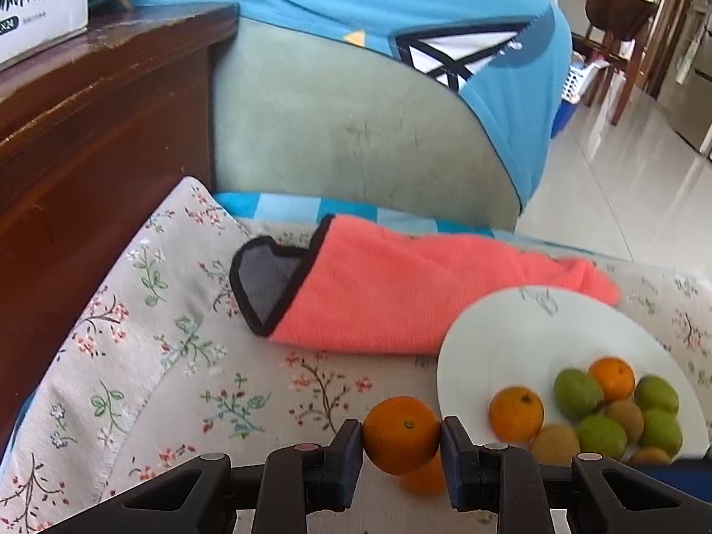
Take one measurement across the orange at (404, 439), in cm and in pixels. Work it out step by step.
True span: about 2.6 cm
Endpoints: (378, 403), (423, 465)
Apparent span = sqrt((423 - 378)^2 + (465 - 403)^2) = 77 px
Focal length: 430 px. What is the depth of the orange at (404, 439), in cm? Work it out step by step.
Distance from the camera = focal length * true span / apparent span = 430 * 2.6 / 77 = 14.5 cm
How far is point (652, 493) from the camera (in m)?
0.074
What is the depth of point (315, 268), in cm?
26.4
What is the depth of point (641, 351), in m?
0.305
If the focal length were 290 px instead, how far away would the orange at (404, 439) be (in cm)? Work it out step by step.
Distance from the camera = focal length * true span / apparent span = 290 * 2.6 / 77 = 9.8 cm
